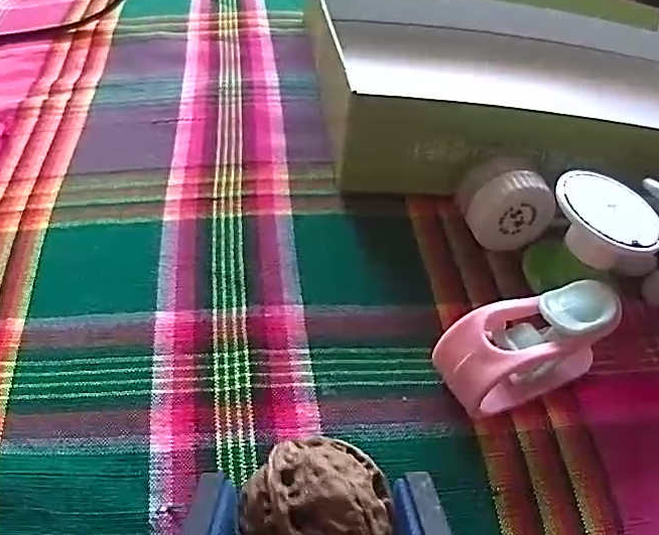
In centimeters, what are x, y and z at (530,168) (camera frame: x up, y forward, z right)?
(3.0, 17.5, 5.9)

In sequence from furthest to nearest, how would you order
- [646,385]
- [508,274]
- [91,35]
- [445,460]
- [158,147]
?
[91,35]
[158,147]
[508,274]
[646,385]
[445,460]

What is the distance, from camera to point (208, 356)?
0.150m

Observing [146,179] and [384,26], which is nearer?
[146,179]

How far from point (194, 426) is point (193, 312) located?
34 mm

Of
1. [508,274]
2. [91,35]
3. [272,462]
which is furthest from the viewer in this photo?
[91,35]

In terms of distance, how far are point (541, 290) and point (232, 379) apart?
0.088 m

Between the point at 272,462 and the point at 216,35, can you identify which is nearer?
the point at 272,462

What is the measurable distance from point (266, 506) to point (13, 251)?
0.382 ft

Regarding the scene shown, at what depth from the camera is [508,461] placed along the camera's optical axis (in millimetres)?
135

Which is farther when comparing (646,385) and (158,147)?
(158,147)

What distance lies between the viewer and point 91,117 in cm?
22.1

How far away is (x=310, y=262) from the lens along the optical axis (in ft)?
0.575

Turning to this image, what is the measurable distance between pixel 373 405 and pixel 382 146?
0.079 m

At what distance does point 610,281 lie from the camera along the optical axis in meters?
0.169

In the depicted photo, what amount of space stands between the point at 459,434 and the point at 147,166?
0.132 m

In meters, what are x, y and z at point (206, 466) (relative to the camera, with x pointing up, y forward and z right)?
(-0.043, 0.128, -0.027)

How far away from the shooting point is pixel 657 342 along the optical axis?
16.7cm

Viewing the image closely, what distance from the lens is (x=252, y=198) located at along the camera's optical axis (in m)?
0.193

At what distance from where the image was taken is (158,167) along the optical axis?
0.201m

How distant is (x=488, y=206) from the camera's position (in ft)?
0.560

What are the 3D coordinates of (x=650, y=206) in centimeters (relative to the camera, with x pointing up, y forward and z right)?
(2.0, 16.6, 9.5)

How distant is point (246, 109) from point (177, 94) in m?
0.031
